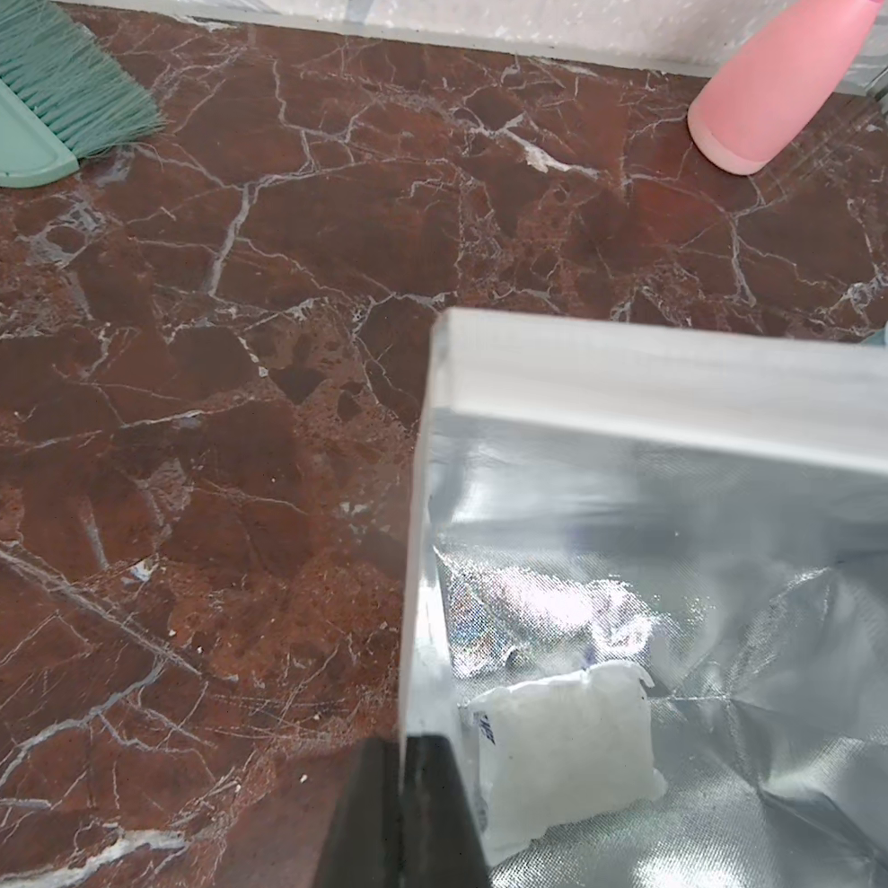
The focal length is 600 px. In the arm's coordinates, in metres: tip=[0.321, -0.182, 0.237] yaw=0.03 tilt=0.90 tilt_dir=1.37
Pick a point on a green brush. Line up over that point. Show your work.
Green brush: pixel (14, 98)
Going straight down, the gripper lands at: (277, 720)
Error right in the image ≈ -0.182 m
Error up in the image ≈ 0.318 m
Image right, in the arm's axes = (cos(yaw), sin(yaw)) = (cos(0.03), sin(0.03)) = (1.000, 0.030)
Image up, in the arm's axes = (-sin(yaw), cos(yaw)) = (-0.030, 1.000)
Move = error right × image right + error up × image up = -0.182 × (1.000, 0.030) + 0.318 × (-0.030, 1.000) = (-0.192, 0.313) m
New position = tip + move = (0.321, -0.182) + (-0.192, 0.313) = (0.129, 0.131) m
Length of the move = √((-0.192)² + 0.313²) = 0.367 m
Lined up before the move (within 0.02 m)? 0.367 ≥ 0.02, so no
